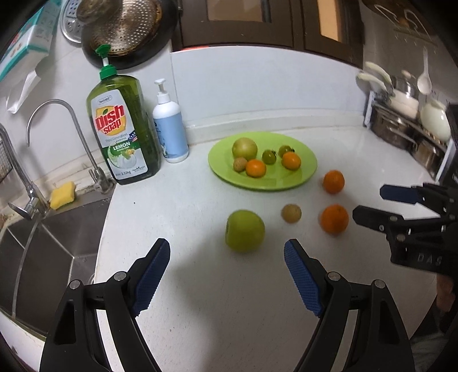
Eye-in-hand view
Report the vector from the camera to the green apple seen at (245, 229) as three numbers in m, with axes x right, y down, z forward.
(0.020, 0.037, 0.184)
